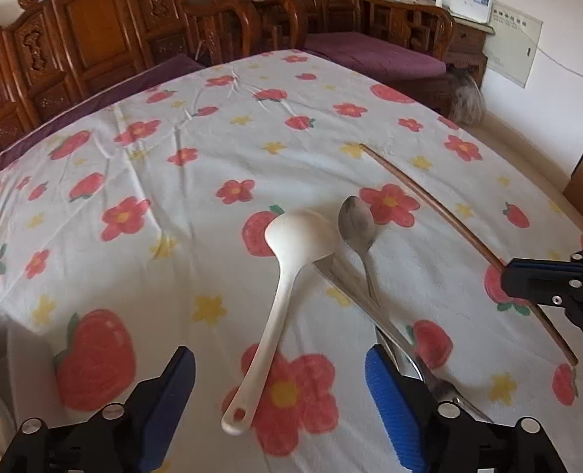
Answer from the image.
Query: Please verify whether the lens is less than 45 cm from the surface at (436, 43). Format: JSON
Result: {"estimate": false}
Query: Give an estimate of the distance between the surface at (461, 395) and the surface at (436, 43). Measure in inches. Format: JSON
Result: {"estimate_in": 50.7}
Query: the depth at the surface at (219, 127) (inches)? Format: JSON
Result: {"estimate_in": 13.9}
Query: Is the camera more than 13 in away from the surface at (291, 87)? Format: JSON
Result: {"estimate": true}
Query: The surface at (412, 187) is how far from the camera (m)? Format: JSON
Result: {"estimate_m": 0.275}
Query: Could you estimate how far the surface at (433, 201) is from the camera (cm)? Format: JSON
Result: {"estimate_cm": 26.1}
